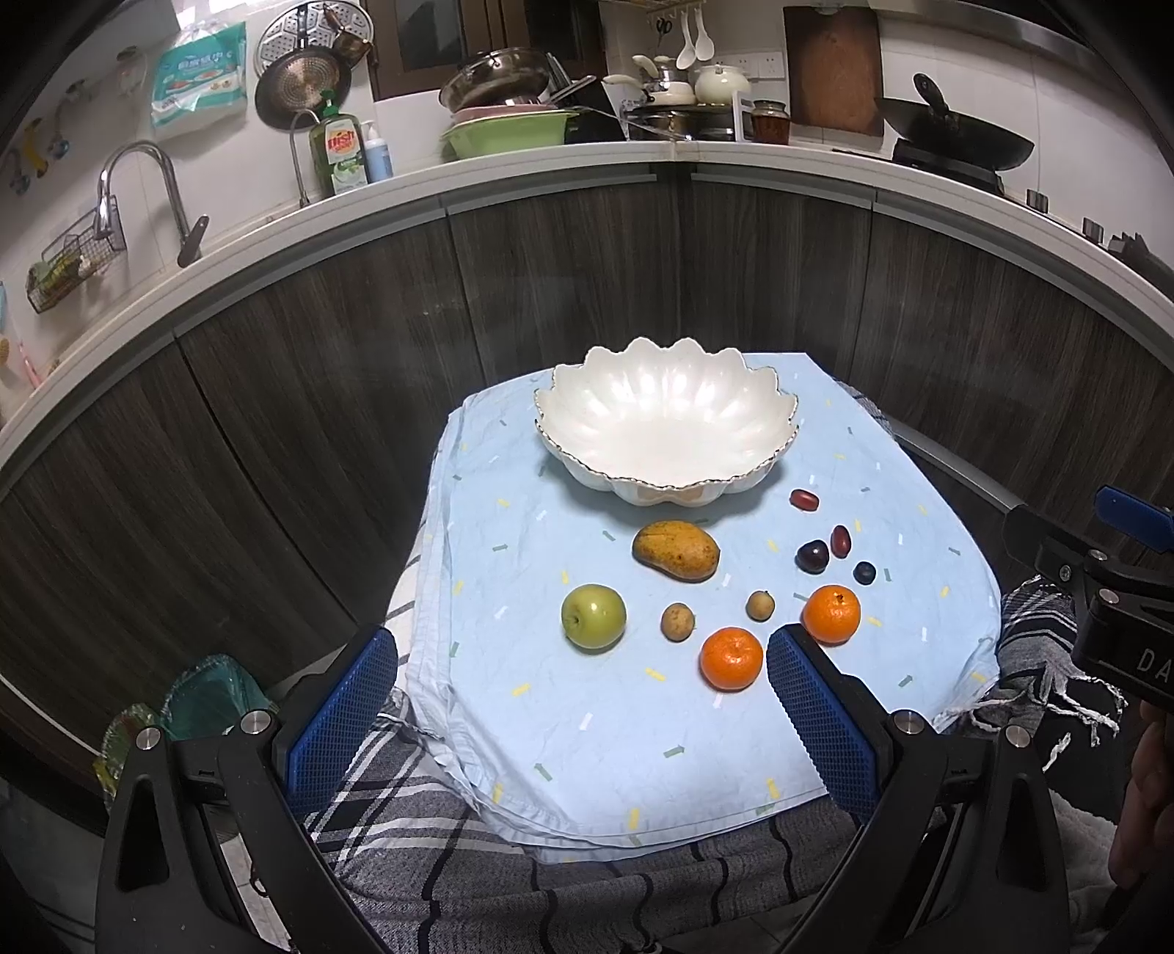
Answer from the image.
Estimate the offset from the camera to the green apple in mm, expressed along x right, y down, z forward.
(8, 78, 311)

